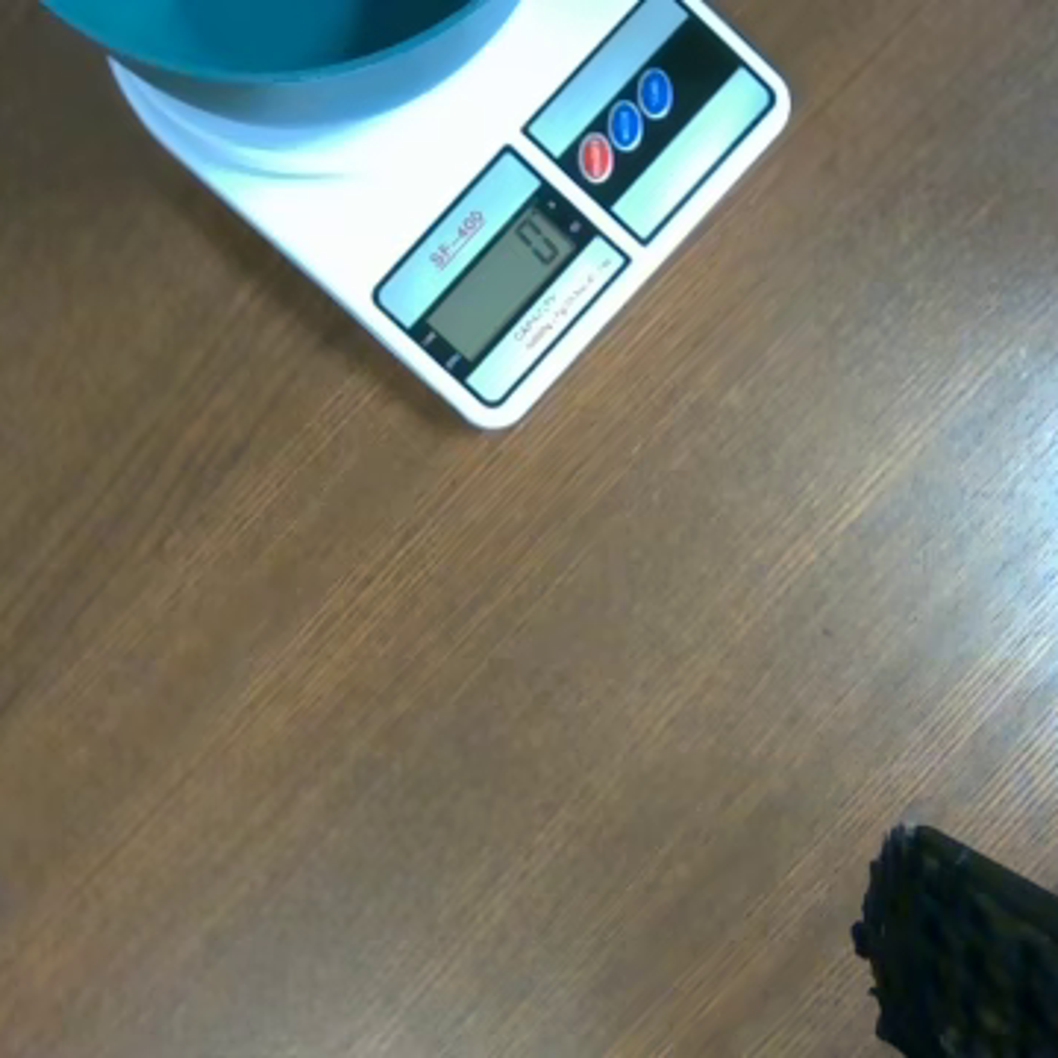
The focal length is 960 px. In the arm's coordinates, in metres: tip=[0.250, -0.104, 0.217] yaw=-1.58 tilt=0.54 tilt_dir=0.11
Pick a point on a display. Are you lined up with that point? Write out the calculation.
Display: at (533, 248)
Where the gripper would land: (483, 685)
Error right in the image ≈ 0.017 m
Error up in the image ≈ 0.142 m
Image right, in the arm's axes = (cos(yaw), sin(yaw)) = (cos(-1.58), sin(-1.58)) = (-0.009, -1.000)
Image up, in the arm's axes = (-sin(yaw), cos(yaw)) = (1.000, -0.009)
Move = error right × image right + error up × image up = 0.017 × (-0.009, -1.000) + 0.142 × (1.000, -0.009) = (0.142, -0.018) m
New position = tip + move = (0.250, -0.104) + (0.142, -0.018) = (0.392, -0.122) m
Distance to move = √(0.142² + (-0.018)²) = 0.143 m
Lined up (within 0.02 m)? 0.143 ≥ 0.02, so no
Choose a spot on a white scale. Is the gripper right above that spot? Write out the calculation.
White scale: at (480, 210)
Where the gripper would land: (483, 685)
Error right in the image ≈ 0.000 m
Error up in the image ≈ 0.154 m
Image right, in the arm's axes = (cos(yaw), sin(yaw)) = (cos(-1.58), sin(-1.58)) = (-0.009, -1.000)
Image up, in the arm's axes = (-sin(yaw), cos(yaw)) = (1.000, -0.009)
Move = error right × image right + error up × image up = 0.000 × (-0.009, -1.000) + 0.154 × (1.000, -0.009) = (0.154, -0.001) m
New position = tip + move = (0.250, -0.104) + (0.154, -0.001) = (0.404, -0.105) m
Distance to move = √(0.154² + (-0.001)²) = 0.154 m
Lined up (within 0.02 m)? 0.154 ≥ 0.02, so no
